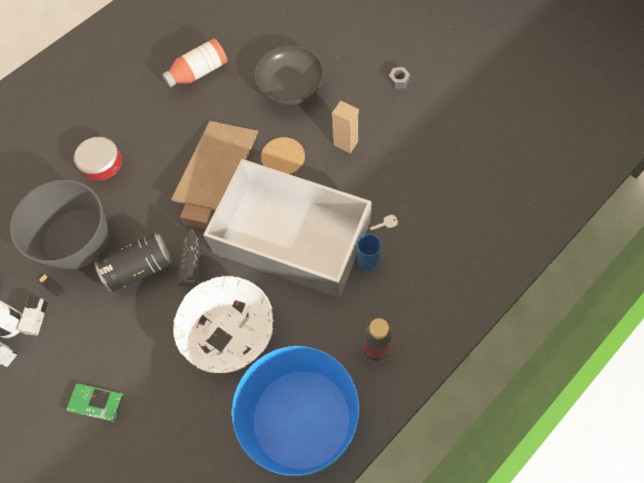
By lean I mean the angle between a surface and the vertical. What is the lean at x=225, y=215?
approx. 0 degrees

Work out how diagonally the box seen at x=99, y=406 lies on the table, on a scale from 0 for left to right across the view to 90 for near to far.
approx. 14 degrees

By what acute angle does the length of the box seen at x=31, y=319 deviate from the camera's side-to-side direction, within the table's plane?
approx. 83 degrees

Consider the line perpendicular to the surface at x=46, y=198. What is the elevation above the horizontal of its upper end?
approx. 13 degrees

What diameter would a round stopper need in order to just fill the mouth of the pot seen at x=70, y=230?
approx. 0.16 m

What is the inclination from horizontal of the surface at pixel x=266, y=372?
approx. 82 degrees

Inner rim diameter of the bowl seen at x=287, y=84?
approx. 0.14 m

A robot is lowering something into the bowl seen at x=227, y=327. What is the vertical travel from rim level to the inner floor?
approx. 0.06 m

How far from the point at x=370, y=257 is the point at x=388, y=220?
approx. 0.12 m

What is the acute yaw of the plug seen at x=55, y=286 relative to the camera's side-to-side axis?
approx. 40 degrees

